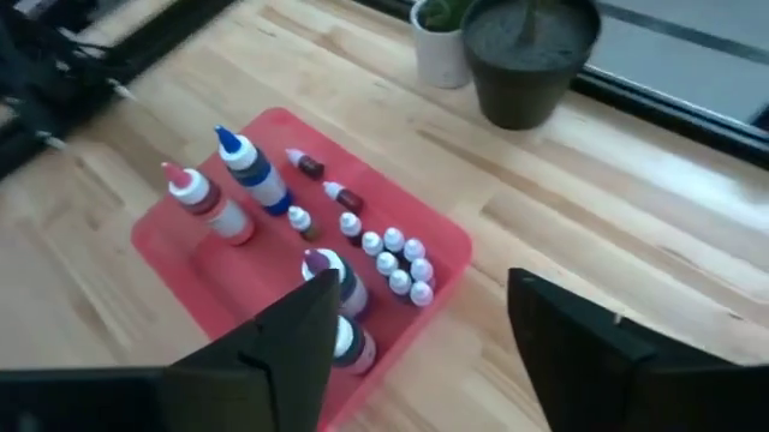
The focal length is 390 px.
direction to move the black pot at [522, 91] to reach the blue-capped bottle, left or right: left
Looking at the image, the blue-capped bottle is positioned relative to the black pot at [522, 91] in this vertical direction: down.
